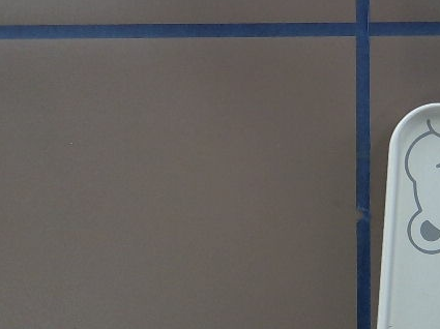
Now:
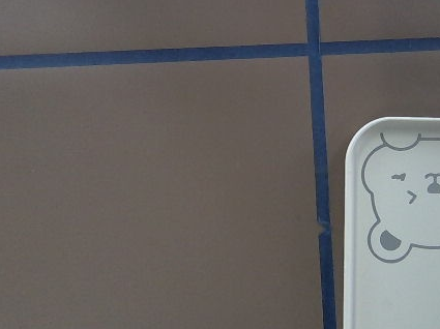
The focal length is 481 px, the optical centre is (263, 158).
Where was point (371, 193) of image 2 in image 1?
[413, 182]
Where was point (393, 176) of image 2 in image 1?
[438, 165]
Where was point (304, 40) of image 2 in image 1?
[353, 20]
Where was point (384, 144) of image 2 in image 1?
[430, 131]
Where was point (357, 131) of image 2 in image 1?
[403, 117]
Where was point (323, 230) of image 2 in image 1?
[362, 217]
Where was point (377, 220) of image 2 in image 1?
[418, 210]
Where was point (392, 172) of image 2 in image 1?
[437, 160]
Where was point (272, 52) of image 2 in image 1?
[319, 30]
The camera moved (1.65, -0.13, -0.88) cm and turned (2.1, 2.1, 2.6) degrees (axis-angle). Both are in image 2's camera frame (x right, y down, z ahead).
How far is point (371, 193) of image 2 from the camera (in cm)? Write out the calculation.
Match in image 1: (413, 182)
Lens distortion: small
With the camera's turn undone = (413, 182) rotated by (-2.1, -2.1, -2.6) degrees = (396, 193)
Parallax in x = 396 - 371 = 25 px
Pixels from centre = 396 - 263 = 133 px
Depth = (focal length * move right - pixels from centre * move ahead) / parallax = (481 * 1.65 - 133 * (-0.88)) / 25 = (793.65 - (-117.04)) / 25 = 910.69 / 25 = 36.4 cm
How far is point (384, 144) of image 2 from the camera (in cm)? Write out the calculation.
Match in image 1: (430, 131)
Lens distortion: small
With the camera's turn undone = (430, 131) rotated by (-2.1, -2.1, -2.6) degrees = (409, 142)
Parallax in x = 409 - 384 = 25 px
Pixels from centre = 409 - 263 = 146 px
Depth = (focal length * move right - pixels from centre * move ahead) / parallax = (481 * 1.65 - 146 * (-0.88)) / 25 = (793.65 - (-128.48)) / 25 = 922.13 / 25 = 36.9 cm
